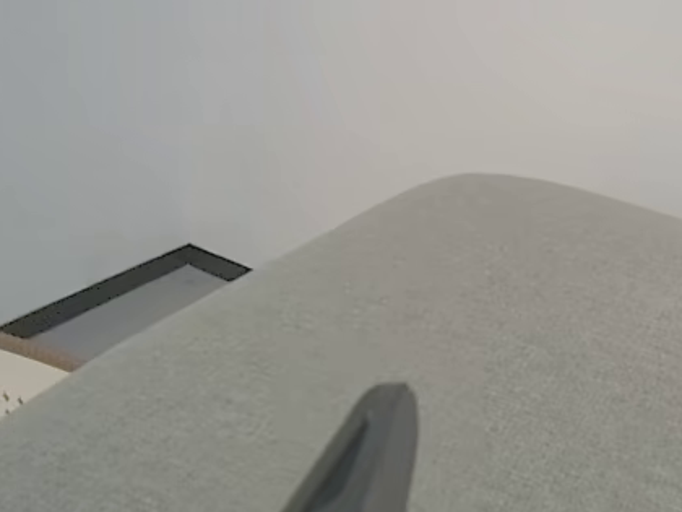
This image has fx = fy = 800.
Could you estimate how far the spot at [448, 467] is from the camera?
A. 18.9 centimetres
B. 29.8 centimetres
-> B
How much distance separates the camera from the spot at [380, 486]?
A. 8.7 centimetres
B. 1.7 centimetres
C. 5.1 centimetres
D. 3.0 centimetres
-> A
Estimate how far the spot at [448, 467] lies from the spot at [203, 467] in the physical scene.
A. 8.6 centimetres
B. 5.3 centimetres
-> A
